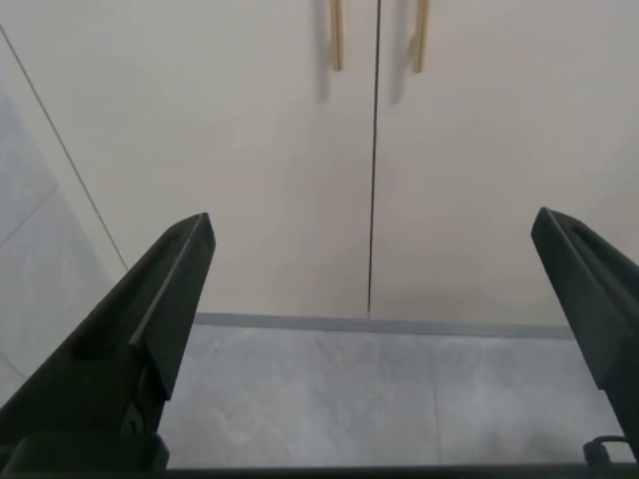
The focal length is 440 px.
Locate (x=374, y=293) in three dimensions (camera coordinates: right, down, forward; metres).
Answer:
(0.089, 0.088, 0.695)

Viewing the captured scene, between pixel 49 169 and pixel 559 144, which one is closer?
pixel 559 144

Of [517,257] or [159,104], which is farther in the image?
[517,257]

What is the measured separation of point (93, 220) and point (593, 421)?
84.6cm

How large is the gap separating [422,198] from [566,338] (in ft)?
1.58

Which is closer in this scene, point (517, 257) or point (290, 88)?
point (290, 88)

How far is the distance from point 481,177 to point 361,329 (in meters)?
0.41

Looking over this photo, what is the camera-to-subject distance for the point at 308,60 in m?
0.45

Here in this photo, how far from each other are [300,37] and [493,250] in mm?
387

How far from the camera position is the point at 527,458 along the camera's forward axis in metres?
0.65

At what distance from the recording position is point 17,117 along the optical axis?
53.2cm

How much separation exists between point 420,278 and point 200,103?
39.6cm

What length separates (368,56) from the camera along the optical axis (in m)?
0.45

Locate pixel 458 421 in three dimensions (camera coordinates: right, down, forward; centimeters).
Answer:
(23.0, 30.2, 69.6)

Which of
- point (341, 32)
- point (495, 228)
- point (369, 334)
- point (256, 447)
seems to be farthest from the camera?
point (369, 334)

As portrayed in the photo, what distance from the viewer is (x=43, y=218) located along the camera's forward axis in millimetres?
573

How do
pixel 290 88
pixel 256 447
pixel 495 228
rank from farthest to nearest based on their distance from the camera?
pixel 256 447 → pixel 495 228 → pixel 290 88

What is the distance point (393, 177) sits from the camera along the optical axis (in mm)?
542

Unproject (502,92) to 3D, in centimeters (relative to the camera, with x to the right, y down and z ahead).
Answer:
(19.7, -15.8, 45.6)

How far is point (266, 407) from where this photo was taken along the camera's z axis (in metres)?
0.74

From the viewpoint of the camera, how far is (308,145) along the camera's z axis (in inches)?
20.59

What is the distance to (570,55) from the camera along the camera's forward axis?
0.42 meters

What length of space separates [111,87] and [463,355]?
69.8 cm
